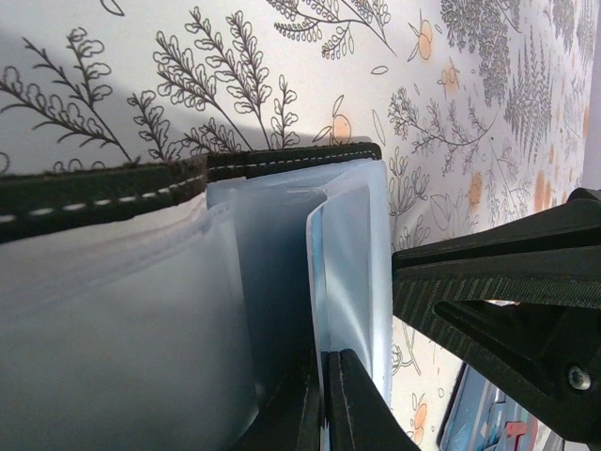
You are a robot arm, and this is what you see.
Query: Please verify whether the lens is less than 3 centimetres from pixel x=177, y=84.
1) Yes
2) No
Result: 2)
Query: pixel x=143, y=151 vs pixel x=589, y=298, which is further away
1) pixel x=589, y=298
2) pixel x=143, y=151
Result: 1)
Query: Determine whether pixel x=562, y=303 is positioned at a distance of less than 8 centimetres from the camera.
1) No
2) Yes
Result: 1)
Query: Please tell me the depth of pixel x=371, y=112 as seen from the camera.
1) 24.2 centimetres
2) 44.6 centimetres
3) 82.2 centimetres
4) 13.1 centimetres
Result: 4)
